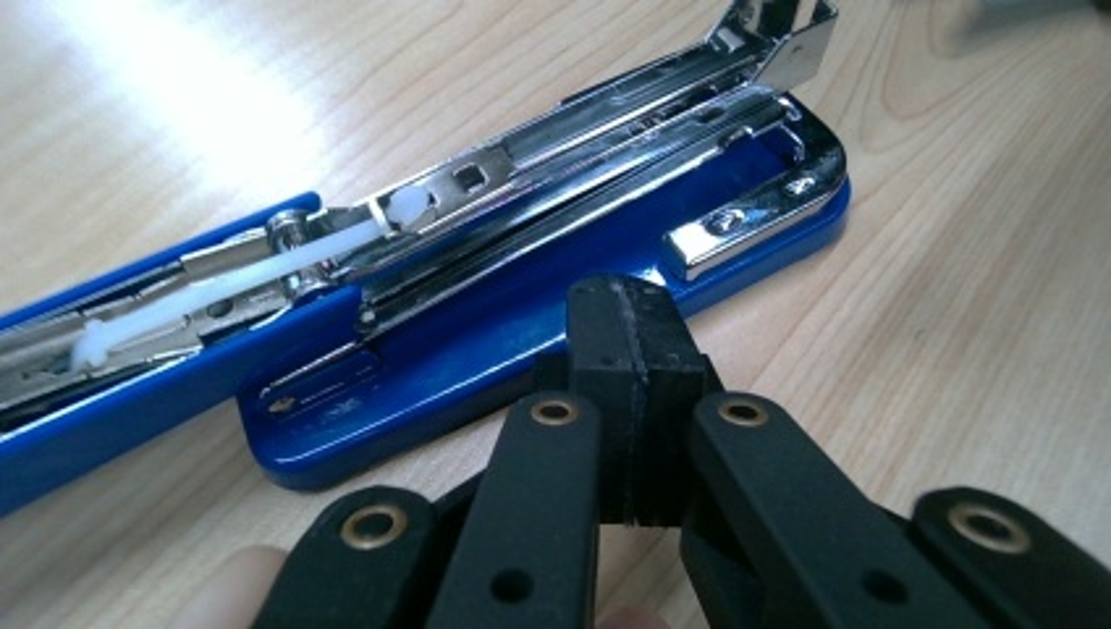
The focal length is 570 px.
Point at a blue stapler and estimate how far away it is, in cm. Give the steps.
Pixel: (365, 315)
Edge pixels: (386, 188), (483, 412)
Size in pixels = √((483 − 386)² + (412 − 188)²) = 244 px
Actual size ≈ 4.3 cm
Distance = focal length × actual size ÷ size in pixels = 570 × 4.3 ÷ 244 = 10.0 cm
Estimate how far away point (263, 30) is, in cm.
18.1
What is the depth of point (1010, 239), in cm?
12.1
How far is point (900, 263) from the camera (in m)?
0.120
